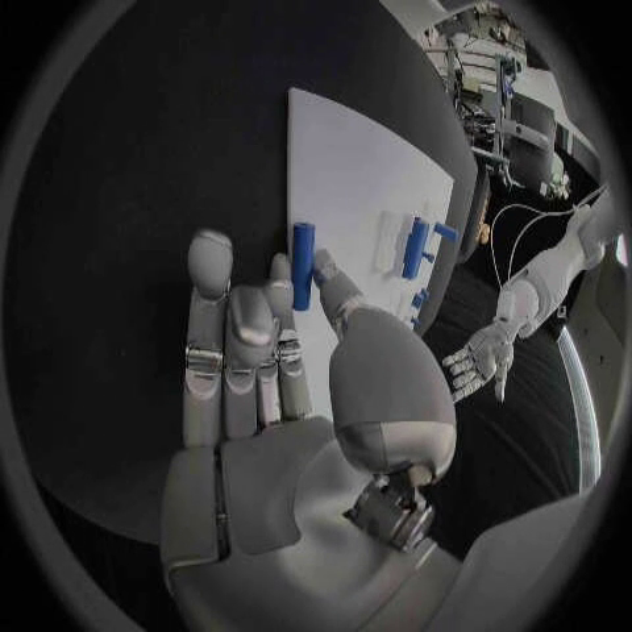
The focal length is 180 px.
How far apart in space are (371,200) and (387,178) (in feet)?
0.098

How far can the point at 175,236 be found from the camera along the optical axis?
2.88 inches

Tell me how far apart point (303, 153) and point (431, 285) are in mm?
459

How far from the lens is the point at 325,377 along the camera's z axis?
225mm

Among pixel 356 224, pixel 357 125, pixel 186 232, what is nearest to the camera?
pixel 186 232

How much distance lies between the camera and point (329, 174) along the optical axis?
0.111 m

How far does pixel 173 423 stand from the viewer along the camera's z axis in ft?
0.375

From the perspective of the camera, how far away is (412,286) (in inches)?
11.59

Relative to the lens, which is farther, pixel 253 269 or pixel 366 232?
pixel 366 232

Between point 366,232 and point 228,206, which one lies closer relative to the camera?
point 228,206

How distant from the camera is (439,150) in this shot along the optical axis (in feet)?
0.618

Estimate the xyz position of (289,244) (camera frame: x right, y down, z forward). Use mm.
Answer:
(-15, -39, 117)

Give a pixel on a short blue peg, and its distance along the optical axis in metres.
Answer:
(304, 263), 0.121 metres

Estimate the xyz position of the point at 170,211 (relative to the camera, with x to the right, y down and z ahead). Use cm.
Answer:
(-7.2, -4.3, 6.6)

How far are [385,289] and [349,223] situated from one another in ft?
0.380

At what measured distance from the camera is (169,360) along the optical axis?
95 millimetres

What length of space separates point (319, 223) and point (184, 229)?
0.090 metres

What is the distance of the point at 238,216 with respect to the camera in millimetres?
91
